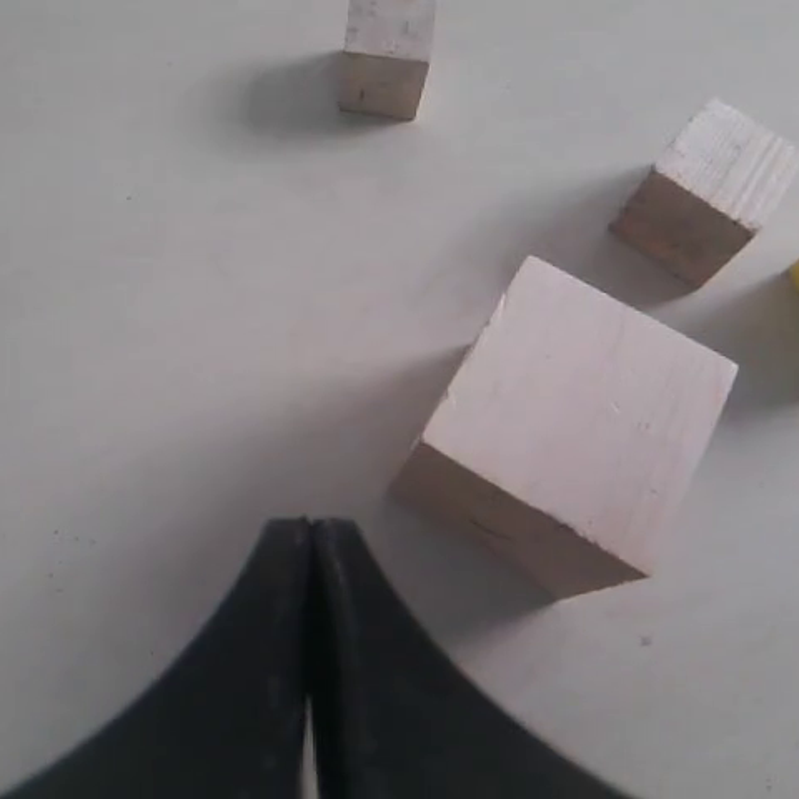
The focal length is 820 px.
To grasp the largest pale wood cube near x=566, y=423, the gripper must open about 8 cm.
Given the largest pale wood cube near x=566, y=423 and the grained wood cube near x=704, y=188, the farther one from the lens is the grained wood cube.
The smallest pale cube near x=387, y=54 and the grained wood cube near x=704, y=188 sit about 15 cm from each other.
